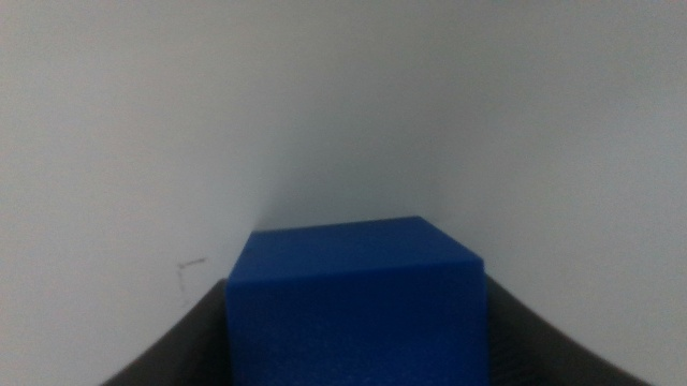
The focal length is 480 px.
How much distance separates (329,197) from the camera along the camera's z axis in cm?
13.3

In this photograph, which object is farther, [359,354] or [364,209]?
[364,209]

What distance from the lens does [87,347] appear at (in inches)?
5.16

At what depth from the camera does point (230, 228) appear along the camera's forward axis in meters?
0.132

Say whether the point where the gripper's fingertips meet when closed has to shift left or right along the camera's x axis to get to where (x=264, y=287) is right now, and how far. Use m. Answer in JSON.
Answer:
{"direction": "left", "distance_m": 0.020}

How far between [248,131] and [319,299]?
0.056m

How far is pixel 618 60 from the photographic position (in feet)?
0.455

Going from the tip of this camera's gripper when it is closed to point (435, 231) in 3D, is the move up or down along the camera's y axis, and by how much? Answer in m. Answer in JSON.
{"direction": "up", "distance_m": 0.020}

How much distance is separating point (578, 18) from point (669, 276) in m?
0.081

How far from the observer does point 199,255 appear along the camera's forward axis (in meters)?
0.132

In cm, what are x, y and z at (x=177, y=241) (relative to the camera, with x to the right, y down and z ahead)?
(-4.6, 1.2, 13.1)

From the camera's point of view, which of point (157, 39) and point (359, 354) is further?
point (157, 39)

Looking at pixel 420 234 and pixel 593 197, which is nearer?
pixel 420 234

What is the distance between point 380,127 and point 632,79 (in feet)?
0.243

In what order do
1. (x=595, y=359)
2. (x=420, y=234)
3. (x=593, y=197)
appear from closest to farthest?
1. (x=595, y=359)
2. (x=420, y=234)
3. (x=593, y=197)

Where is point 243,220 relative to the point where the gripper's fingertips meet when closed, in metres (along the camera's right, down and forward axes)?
(-0.032, -0.022, 0.013)

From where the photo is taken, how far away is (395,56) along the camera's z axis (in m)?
0.132

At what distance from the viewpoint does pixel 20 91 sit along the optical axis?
12.4 cm

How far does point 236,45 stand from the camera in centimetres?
12.8

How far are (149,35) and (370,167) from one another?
0.219 ft

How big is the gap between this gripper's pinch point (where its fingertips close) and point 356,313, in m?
0.025

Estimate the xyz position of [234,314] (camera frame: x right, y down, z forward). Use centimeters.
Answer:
(-2.2, 2.3, 9.2)

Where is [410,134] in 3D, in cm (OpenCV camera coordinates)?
(1.7, -1.7, 13.4)

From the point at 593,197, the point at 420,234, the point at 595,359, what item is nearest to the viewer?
the point at 595,359

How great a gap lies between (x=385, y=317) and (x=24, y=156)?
0.333 ft

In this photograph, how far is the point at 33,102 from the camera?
12.4cm

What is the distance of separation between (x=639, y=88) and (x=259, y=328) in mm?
124
